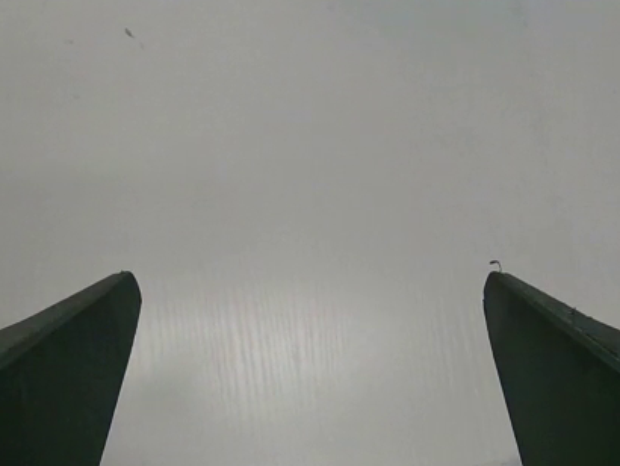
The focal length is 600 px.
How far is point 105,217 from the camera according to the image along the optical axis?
12.40 inches

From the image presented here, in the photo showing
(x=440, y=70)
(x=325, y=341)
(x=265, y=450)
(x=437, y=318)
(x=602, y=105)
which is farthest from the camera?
(x=602, y=105)

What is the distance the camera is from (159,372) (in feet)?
1.01

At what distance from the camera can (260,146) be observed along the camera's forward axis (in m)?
0.36

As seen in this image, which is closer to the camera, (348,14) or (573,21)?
(348,14)

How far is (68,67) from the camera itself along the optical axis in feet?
1.07

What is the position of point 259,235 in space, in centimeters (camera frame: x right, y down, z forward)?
(-3.2, 0.2, 34.4)

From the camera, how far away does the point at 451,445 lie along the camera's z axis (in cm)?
36.1

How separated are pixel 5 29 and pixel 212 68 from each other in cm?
11.5

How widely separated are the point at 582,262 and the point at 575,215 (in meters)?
0.04

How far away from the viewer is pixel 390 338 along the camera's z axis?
14.22 inches

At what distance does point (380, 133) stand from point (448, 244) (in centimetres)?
8.6

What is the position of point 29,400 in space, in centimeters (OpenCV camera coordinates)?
(-4.6, 2.7, 9.4)

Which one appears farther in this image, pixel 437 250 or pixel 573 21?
pixel 573 21

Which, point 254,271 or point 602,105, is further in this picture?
point 602,105

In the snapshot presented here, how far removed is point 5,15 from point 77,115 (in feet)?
0.23

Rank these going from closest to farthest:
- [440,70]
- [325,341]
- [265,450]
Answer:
[265,450] → [325,341] → [440,70]

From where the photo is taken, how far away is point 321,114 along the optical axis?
37.7 cm

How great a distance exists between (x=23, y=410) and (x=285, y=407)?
0.812ft

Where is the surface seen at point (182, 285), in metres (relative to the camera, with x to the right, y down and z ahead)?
(-0.072, 0.029, 0.322)

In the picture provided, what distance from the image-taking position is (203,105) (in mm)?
350

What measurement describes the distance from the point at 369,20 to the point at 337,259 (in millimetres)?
173

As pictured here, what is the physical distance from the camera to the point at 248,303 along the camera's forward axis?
1.093ft
